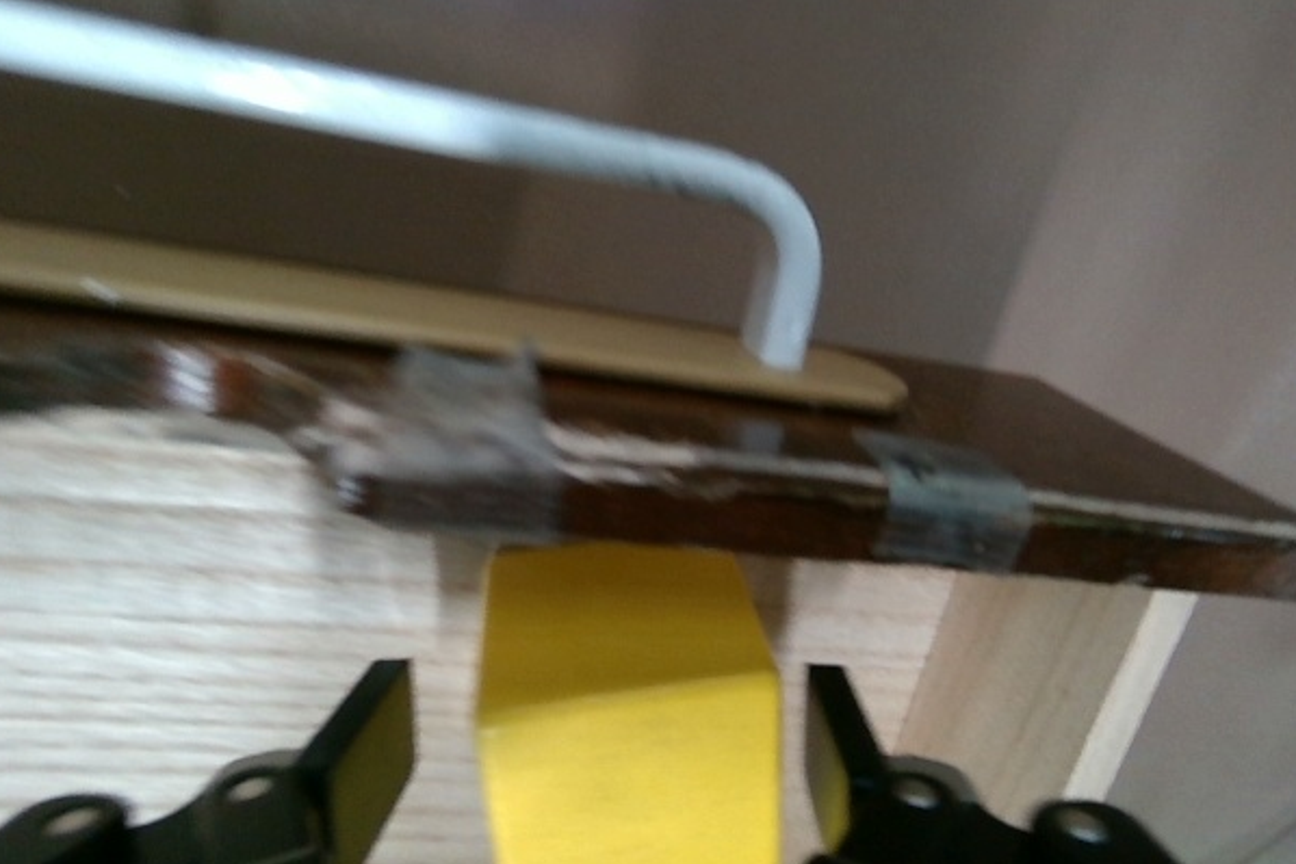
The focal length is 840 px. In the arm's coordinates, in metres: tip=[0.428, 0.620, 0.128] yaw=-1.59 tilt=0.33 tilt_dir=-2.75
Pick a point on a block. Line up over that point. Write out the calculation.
Block: at (623, 728)
Going straight down, the gripper lands at: (615, 700)
Error right in the picture ≈ 0.000 m
Error up in the picture ≈ 0.015 m (as if seen from straight overhead; perspective puts the point's pixel below the landing spot)
Picture right, in the arm's axes = (cos(yaw), sin(yaw)) = (cos(-1.59), sin(-1.59)) = (-0.019, -1.000)
Picture up, in the arm's axes = (-sin(yaw), cos(yaw)) = (1.000, -0.019)
Move = error right * picture right + error up * picture up = 0.000 * (-0.019, -1.000) + 0.015 * (1.000, -0.019) = (0.015, 0.000) m
Target = tip + move = (0.428, 0.620) + (0.015, 0.000) = (0.443, 0.620) m
Distance to move = sqrt(0.015^2 + 0.000^2) = 0.015 m
Lined up before the move (within 0.02 m)? 0.015 < 0.02, so yes
